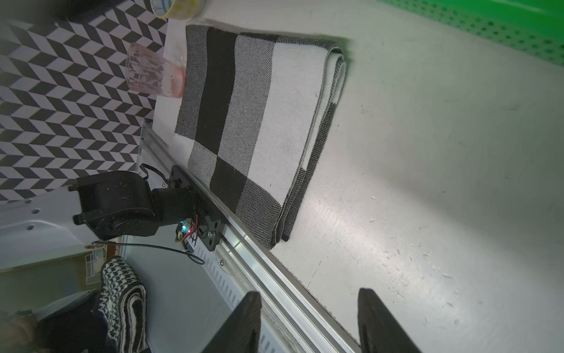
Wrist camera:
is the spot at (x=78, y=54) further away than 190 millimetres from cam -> Yes.
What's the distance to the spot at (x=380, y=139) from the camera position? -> Maybe 18.6 centimetres.
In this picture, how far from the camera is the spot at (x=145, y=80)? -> Maybe 34.8 centimetres.
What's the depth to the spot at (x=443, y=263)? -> It's about 16.1 centimetres away.
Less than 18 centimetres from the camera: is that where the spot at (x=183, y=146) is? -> No.
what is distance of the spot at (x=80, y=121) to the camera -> 45.3 centimetres, roughly.
